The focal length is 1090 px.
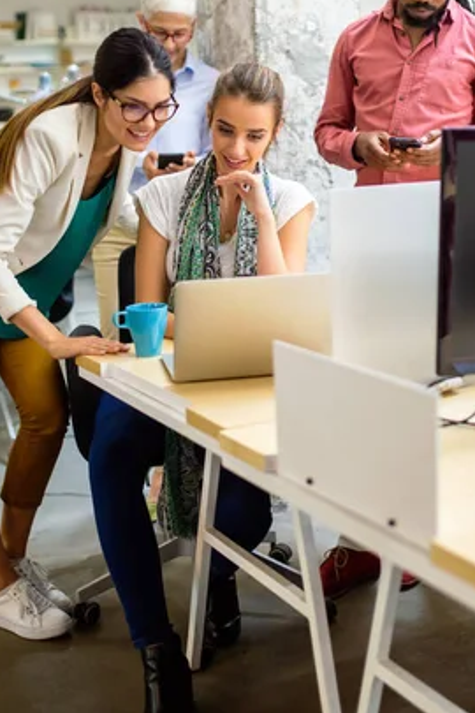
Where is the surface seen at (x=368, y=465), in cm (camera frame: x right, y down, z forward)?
(14, 12, 118)

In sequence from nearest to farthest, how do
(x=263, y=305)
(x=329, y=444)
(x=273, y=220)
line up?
(x=329, y=444), (x=263, y=305), (x=273, y=220)

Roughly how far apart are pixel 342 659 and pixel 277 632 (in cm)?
17

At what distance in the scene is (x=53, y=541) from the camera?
9.54ft

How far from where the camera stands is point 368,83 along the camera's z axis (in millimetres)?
2459

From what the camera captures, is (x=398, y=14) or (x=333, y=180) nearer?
(x=398, y=14)

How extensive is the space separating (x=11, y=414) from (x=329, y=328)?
2647 millimetres

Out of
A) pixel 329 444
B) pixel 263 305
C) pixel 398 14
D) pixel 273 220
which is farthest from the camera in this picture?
pixel 398 14

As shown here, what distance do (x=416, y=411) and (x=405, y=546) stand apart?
158mm

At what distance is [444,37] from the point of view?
235 centimetres

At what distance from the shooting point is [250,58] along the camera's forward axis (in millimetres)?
3008

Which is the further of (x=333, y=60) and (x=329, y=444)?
(x=333, y=60)

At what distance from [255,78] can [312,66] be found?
3.76 ft

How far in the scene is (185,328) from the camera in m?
1.65

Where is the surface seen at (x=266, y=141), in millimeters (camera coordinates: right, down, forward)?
(55, -408, 2051)

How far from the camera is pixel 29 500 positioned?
7.87 ft

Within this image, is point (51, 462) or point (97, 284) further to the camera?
point (97, 284)

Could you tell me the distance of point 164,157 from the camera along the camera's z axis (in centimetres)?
272

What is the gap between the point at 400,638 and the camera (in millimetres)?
2293

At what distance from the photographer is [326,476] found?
1262 mm

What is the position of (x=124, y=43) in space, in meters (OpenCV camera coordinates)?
(-0.21, -0.57, 1.95)

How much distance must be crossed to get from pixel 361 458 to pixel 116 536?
85 cm

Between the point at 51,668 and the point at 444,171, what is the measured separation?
1362 mm
